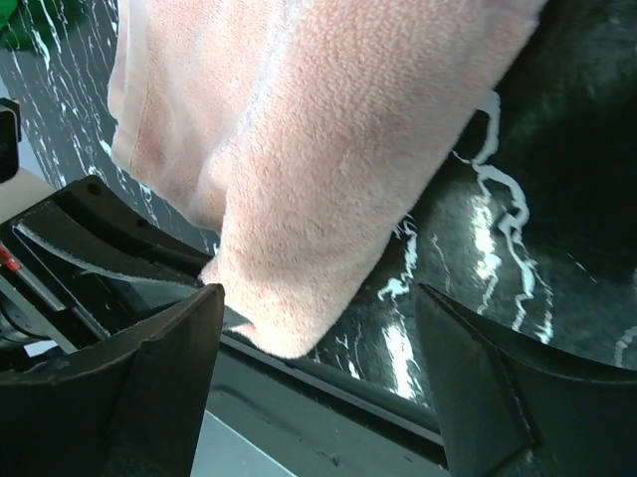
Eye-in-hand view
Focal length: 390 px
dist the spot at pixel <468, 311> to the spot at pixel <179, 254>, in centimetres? 16.8 cm.
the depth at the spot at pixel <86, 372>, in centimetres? 6.8 cm.
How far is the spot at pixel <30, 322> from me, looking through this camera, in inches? 8.5 in.
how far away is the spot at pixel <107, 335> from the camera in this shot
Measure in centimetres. 20.4 cm.
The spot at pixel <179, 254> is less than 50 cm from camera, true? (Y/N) Y.
